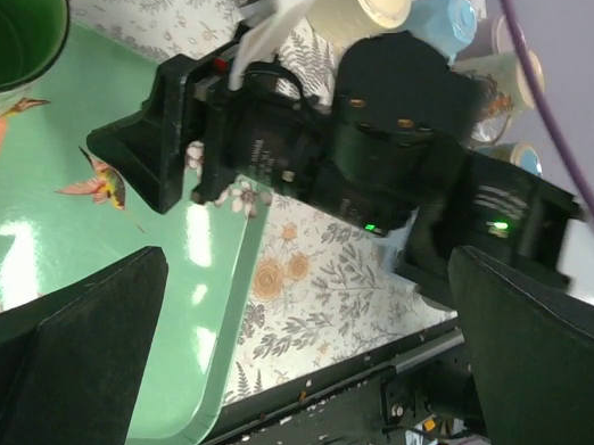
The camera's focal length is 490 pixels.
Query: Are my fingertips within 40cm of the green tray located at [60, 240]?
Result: Yes
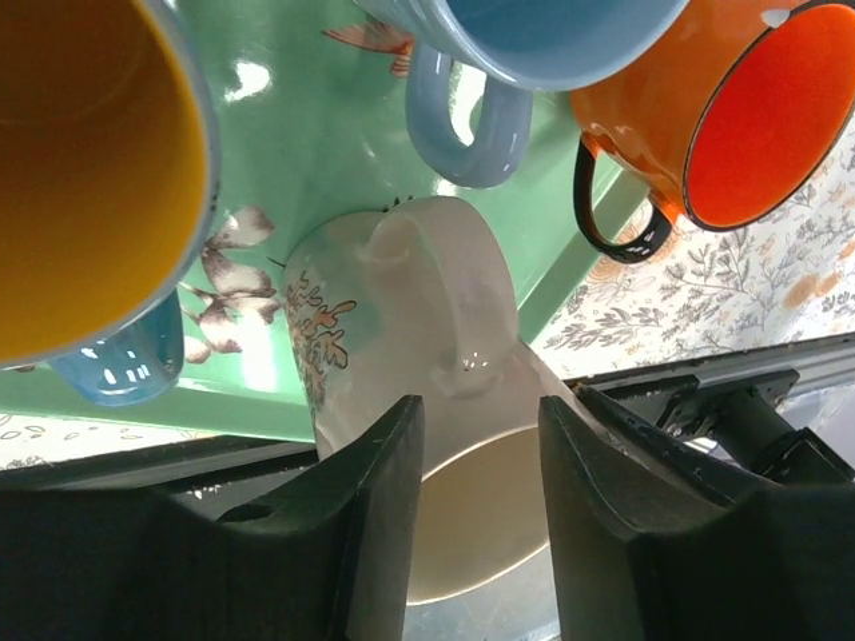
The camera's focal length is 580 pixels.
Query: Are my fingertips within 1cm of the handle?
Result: No
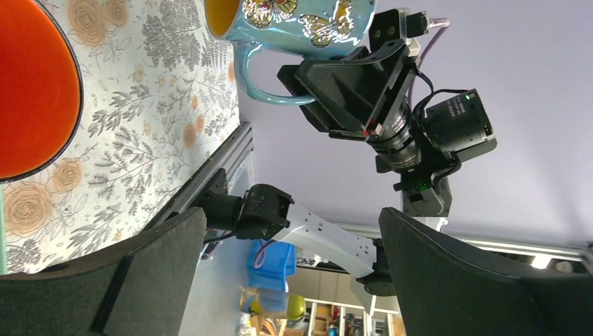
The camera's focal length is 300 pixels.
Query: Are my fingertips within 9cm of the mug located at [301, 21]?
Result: No
